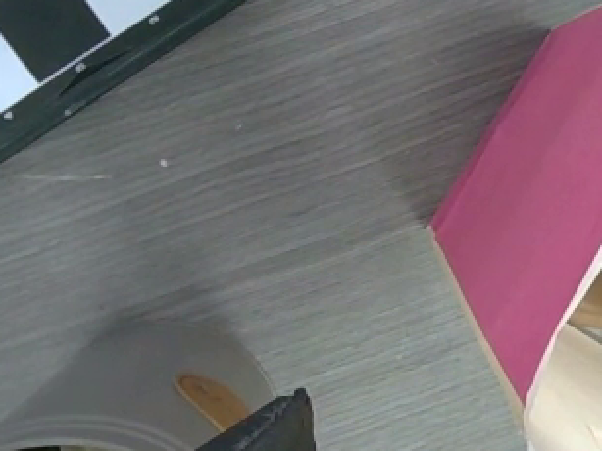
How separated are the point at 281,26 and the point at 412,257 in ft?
0.387

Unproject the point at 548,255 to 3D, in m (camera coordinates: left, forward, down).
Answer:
(-0.056, 0.189, 0.007)

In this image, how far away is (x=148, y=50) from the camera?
1.243ft

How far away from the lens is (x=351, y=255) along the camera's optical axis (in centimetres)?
40.2

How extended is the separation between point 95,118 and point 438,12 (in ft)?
0.516

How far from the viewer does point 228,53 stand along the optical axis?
0.397 meters

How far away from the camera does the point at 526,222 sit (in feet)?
0.732

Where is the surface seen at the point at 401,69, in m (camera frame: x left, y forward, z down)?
(-0.046, 0.392, -0.070)

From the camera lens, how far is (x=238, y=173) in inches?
15.81

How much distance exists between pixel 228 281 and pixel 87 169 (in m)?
0.077

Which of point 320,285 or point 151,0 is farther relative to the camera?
point 320,285

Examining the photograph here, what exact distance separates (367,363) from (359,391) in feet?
0.046

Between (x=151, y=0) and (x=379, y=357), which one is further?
(x=379, y=357)

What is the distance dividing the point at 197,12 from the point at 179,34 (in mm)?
11

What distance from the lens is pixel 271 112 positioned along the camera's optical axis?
0.398 meters

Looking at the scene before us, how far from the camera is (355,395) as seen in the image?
0.409 metres

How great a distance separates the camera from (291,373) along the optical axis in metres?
0.410

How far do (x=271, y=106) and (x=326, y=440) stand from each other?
0.159m

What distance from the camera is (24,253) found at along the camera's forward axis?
411mm

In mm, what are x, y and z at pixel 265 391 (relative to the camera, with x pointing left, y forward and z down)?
(15, 396, 76)
